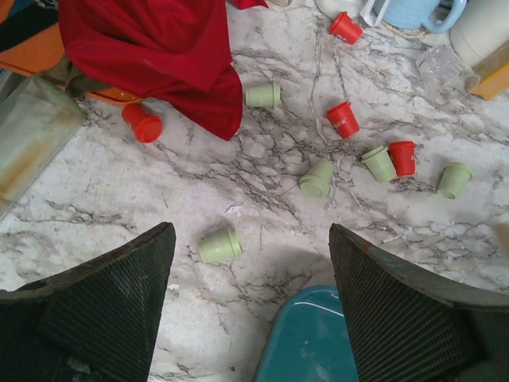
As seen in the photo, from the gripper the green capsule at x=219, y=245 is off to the left.
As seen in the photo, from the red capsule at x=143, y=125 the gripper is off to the right.
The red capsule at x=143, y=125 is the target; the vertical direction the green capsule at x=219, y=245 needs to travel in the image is up.
